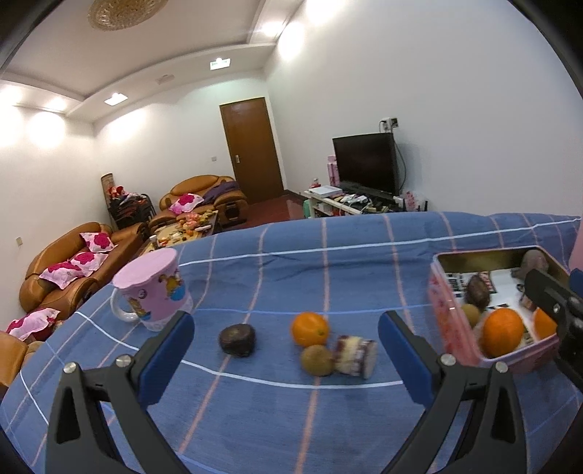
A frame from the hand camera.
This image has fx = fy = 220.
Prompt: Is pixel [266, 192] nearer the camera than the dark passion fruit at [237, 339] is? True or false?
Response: false

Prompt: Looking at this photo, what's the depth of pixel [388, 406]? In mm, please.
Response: Measured from the camera, pixel [388, 406] is 125mm away.

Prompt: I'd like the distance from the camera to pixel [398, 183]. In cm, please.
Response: Pixel [398, 183] appears at a camera distance of 137.6cm.

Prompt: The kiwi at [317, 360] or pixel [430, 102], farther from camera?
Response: Of the two, the kiwi at [317, 360] and pixel [430, 102], the farther is pixel [430, 102].

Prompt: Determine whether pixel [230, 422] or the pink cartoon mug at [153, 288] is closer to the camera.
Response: Comparing pixel [230, 422] and the pink cartoon mug at [153, 288], the smaller distance from the camera belongs to pixel [230, 422].

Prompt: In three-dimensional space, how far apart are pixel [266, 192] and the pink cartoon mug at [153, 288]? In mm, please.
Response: distance from pixel [266, 192] to the pink cartoon mug at [153, 288] is roughly 4310mm

